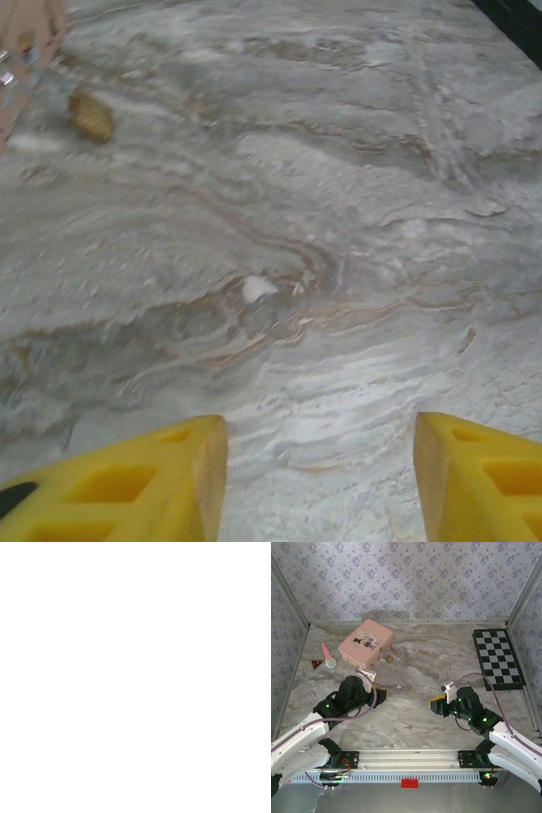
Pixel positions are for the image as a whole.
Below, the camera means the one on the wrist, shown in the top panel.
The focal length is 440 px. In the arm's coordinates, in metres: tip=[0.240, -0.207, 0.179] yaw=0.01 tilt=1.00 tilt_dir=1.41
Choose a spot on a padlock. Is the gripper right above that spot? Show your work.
Padlock: at (88, 113)
Spot straight below the gripper: (241, 492)
Offset right in the picture ≈ -0.123 m
Offset up in the picture ≈ 0.220 m
Picture right, in the arm's axes = (cos(yaw), sin(yaw)) = (cos(0.01), sin(0.01)) = (1.000, 0.010)
Picture up, in the arm's axes = (-sin(yaw), cos(yaw)) = (-0.010, 1.000)
Move = offset right × picture right + offset up × picture up = -0.123 × (1.000, 0.010) + 0.220 × (-0.010, 1.000) = (-0.125, 0.219) m
New position = tip + move = (0.240, -0.207) + (-0.125, 0.219) = (0.115, 0.012) m
Distance to move = √((-0.125)² + 0.219²) = 0.252 m
Lined up (within 0.02 m)? 0.252 ≥ 0.02, so no
